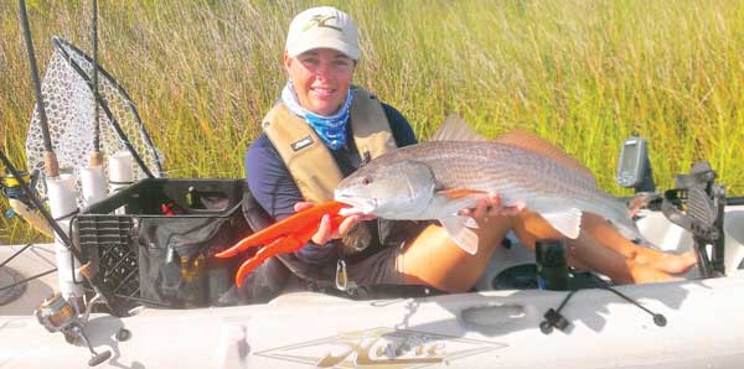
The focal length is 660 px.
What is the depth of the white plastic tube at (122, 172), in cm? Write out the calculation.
Edge pixels: (119, 151), (121, 188)
True size: about 19.0 cm
Size in the image = sqrt((121 - 119)^2 + (188 - 151)^2) = 37 px
Depth = focal length * true size / size in the image = 660 * 19.0 / 37 = 338.9 cm
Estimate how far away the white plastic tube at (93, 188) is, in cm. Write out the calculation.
Edge pixels: (88, 166), (88, 206)
True size: about 18.7 cm
Size in the image = 206 - 166 = 40 px
Depth = focal length * true size / size in the image = 660 * 18.7 / 40 = 308.6 cm
